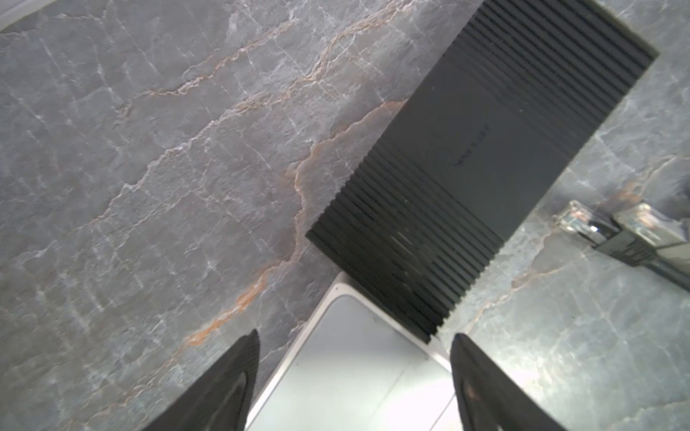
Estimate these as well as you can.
How far left or right, up or down, and forward or back must the fingertips move to reach the black switch located at column 466, row 167? Right: 47 mm, up: 60 mm and forward: 30 mm
what's the in-plane offset to the white switch located at column 355, row 372 from the tool tip's line Right: 4 mm and down: 38 mm
The white switch located at column 355, row 372 — how far ahead of the fingertips along the approach axis? Roughly 16 mm
